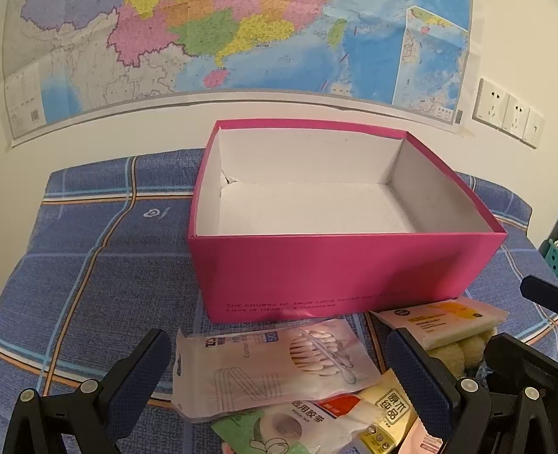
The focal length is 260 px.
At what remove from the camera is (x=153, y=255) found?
0.280 metres

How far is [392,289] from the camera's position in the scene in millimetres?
215

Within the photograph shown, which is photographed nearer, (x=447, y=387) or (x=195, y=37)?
(x=447, y=387)

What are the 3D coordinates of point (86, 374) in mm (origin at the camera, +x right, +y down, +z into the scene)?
(-172, 125, 157)

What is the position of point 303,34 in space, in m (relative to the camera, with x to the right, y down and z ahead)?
(0.035, -0.277, 0.300)

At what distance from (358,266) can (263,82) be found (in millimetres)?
297

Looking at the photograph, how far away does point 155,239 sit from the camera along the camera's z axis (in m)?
0.303

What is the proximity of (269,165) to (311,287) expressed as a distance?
0.804 ft

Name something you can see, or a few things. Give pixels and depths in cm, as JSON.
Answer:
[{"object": "empty pink box", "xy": [342, 271], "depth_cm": 19.0}, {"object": "blue cloth", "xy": [109, 262], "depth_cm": 26.4}, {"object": "map", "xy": [236, 29], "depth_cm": 29.1}, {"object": "yellow sachet", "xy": [388, 415], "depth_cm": 14.1}, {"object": "cotton swab pack", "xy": [274, 364], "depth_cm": 17.6}, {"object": "green tape packet", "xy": [270, 445], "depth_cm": 11.5}]

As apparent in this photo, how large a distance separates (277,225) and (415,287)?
18.3cm

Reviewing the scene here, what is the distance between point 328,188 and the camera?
0.408 m

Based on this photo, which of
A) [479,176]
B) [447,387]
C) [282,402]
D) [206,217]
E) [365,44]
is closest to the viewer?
[447,387]

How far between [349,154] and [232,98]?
0.649 feet

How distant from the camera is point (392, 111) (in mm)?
370

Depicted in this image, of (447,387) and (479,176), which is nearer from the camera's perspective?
(447,387)

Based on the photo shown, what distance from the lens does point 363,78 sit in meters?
0.339

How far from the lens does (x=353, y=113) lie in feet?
1.228

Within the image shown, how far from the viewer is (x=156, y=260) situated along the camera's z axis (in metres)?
0.274
